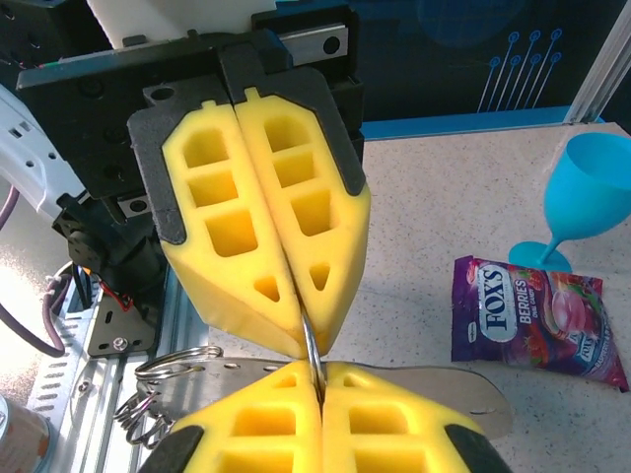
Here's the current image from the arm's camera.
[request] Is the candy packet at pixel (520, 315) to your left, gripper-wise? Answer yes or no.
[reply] No
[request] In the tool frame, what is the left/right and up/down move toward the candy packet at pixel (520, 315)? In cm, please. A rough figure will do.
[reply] Right: 21 cm; down: 18 cm
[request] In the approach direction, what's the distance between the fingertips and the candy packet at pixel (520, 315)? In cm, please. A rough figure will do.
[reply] 26 cm
